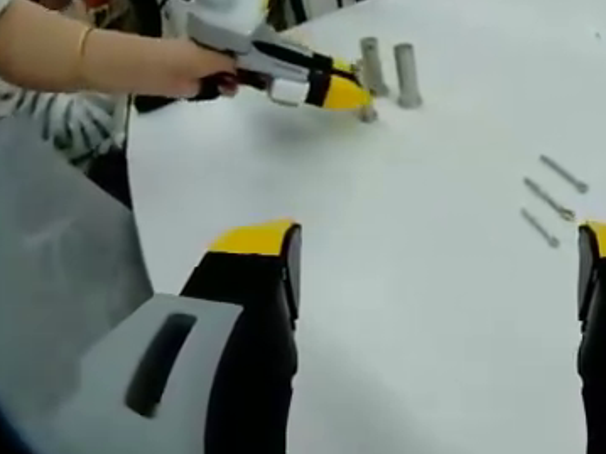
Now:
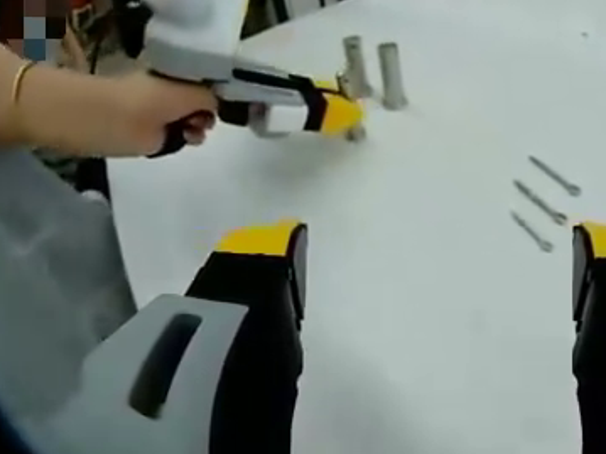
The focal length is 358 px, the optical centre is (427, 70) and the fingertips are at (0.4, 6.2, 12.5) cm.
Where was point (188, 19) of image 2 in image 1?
[215, 3]
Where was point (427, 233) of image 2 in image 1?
[437, 227]
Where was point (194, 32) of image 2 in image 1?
[221, 14]
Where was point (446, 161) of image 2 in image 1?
[458, 158]
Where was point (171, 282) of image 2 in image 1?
[185, 268]
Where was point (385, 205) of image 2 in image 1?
[396, 198]
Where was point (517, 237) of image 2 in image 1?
[525, 234]
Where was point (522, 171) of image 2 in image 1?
[532, 169]
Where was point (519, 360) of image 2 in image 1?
[522, 355]
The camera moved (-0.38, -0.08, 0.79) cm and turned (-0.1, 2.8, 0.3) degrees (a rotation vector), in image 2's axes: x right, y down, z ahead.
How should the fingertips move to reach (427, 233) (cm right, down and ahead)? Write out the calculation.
In image 1: (437, 227)
Lens distortion: too large to triangulate
Estimated depth: about 21.8 cm
Right of the camera: about 0.0 cm
Down from the camera: about 10.7 cm
From the fingertips = (right, down, depth) - fingertips = (0.0, 10.7, 21.8) - (0.4, 6.2, 12.5) = (-0.4, 4.5, 9.3) cm
If I closed now, would that point be between the fingertips? no
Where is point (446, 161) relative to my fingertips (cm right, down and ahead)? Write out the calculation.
In image 1: (458, 158)
Lens distortion: small
With the camera's turn undone = (458, 158) rotated by (0.1, -2.8, -0.3) degrees = (441, 157)
Shift in x = 441 - 446 = -5 px, too small to triangulate
Estimated depth: about 28.2 cm
Right of the camera = (x - centre x) * depth / focal length = (446 - 427) * 28.2 / 358 = 1.5 cm
Down from the camera = (y - centre y) * depth / focal length = (161 - 70) * 28.2 / 358 = 7.2 cm
From the fingertips = (right, down, depth) - fingertips = (1.5, 7.2, 28.2) - (0.4, 6.2, 12.5) = (1.1, 1.0, 15.7) cm
If I closed now, would that point be between the fingertips? no
